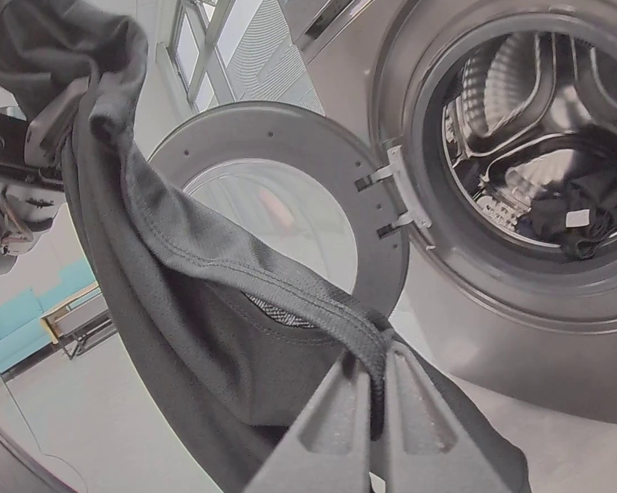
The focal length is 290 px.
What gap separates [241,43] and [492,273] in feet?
8.188

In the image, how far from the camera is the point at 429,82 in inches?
10.90

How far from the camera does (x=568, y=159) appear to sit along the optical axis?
1.280ft

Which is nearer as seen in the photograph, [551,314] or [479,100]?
[551,314]

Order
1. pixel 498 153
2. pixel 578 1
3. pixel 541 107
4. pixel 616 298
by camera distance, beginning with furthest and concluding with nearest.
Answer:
pixel 498 153 > pixel 541 107 > pixel 616 298 > pixel 578 1

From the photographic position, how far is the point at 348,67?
1.191 ft

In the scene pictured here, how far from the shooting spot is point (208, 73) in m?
2.486

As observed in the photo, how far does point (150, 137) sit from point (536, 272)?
4351mm

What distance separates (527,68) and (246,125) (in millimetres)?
499

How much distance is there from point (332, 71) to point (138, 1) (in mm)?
3546

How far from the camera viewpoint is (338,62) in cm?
37.3

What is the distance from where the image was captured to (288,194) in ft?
1.263

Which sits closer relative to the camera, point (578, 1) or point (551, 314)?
point (578, 1)

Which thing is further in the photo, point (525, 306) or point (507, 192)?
point (507, 192)

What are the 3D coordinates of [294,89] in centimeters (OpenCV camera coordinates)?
(-12.2, -101.7, 173.6)

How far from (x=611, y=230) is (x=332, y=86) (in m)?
0.457

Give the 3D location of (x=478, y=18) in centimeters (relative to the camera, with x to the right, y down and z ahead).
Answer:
(15.7, -21.9, 19.2)

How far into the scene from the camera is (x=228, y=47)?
220.6cm

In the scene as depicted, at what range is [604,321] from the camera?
0.239 m

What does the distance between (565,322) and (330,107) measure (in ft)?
1.581

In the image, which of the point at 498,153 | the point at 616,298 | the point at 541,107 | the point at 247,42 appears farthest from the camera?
the point at 247,42

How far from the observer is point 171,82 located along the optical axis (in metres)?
3.460

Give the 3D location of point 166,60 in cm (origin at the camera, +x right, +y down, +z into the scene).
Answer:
(-210.2, -244.7, 341.6)
